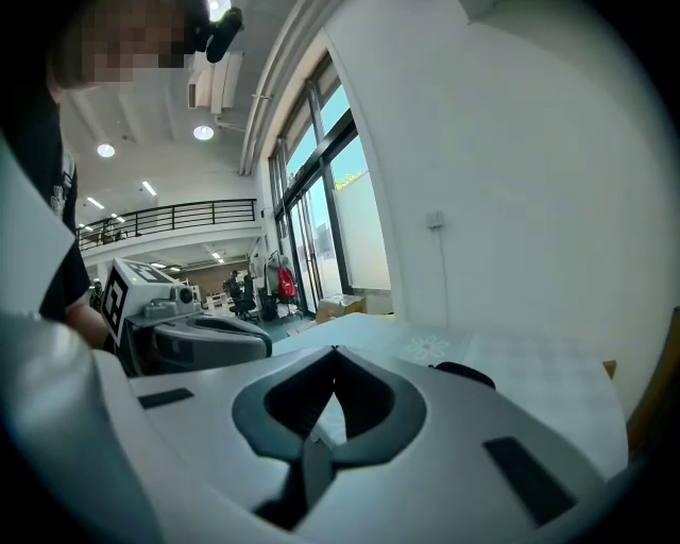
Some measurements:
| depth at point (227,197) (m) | 3.98 |
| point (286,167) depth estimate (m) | 3.28 |
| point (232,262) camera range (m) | 4.60 |
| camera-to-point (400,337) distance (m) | 0.63 |
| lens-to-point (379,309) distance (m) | 1.81 |
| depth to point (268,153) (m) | 3.72 |
